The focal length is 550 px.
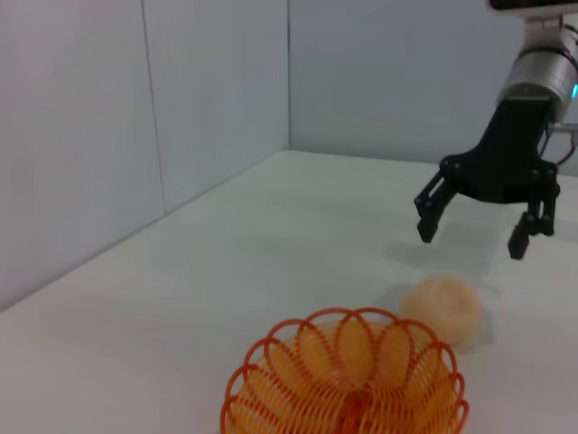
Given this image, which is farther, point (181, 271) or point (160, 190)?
point (160, 190)

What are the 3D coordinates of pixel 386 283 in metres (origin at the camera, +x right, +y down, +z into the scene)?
(0.101, 0.063, 0.539)

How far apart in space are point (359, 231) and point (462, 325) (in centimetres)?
24.1

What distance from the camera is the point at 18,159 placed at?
488 millimetres

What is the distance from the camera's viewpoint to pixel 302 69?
0.94 metres

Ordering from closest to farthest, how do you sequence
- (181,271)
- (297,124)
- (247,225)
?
(181,271), (247,225), (297,124)

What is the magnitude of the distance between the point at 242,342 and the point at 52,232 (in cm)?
22.6

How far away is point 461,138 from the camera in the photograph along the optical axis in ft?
2.89

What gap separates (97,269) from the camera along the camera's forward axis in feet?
1.86

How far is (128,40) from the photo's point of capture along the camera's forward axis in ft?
1.93

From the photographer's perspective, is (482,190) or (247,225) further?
(247,225)

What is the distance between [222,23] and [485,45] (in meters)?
0.39

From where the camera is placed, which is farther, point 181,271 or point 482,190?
point 181,271

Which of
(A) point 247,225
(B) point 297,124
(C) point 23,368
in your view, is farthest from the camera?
(B) point 297,124

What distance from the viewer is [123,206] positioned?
624 millimetres

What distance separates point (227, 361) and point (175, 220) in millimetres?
301

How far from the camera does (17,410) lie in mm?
377

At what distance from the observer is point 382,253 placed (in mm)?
602

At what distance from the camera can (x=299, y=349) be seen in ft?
1.30

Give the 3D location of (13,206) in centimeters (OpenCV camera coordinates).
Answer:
(-23.8, -1.1, 49.2)

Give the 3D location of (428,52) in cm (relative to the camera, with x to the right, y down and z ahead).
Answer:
(22.4, -25.6, 85.2)

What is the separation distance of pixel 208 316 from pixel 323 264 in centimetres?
14.8

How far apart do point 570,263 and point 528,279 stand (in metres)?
0.07
